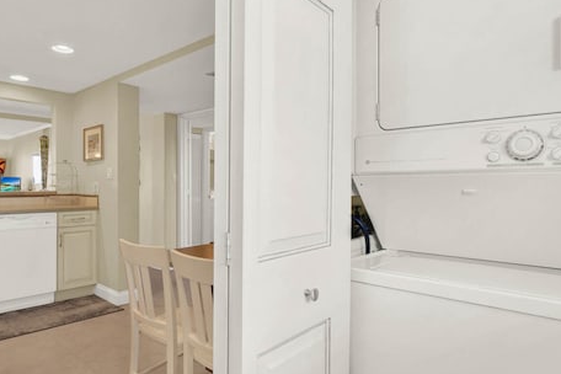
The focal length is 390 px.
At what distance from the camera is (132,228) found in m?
3.74

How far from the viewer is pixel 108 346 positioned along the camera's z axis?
2662 millimetres

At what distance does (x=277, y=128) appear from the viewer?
1054 millimetres

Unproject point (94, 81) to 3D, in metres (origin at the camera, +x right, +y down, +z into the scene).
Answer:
(-1.89, -1.07, 3.80)

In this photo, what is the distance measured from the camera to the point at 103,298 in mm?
3758

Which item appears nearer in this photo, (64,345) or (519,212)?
(519,212)

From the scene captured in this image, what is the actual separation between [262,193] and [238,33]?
403 mm

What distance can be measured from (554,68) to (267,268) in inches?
41.0

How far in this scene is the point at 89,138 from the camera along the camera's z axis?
13.0 feet

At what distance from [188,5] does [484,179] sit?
1.89 metres

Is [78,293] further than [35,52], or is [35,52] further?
[78,293]

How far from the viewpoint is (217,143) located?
1003 millimetres

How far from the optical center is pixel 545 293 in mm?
1188

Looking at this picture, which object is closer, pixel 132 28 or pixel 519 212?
pixel 519 212

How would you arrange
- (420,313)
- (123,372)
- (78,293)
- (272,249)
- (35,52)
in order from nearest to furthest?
(272,249) → (420,313) → (123,372) → (35,52) → (78,293)

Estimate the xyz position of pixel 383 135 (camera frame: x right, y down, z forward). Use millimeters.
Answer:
(391, -197, 1530)

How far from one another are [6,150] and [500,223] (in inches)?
274

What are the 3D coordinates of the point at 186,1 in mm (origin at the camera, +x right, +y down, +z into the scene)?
(-565, -1103, 2272)

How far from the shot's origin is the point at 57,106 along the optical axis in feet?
13.4

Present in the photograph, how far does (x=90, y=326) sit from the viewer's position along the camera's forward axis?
9.92ft

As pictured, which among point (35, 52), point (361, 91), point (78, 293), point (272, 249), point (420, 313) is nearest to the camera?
point (272, 249)

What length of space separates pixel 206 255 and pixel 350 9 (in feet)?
4.59

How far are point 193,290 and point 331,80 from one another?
0.94m
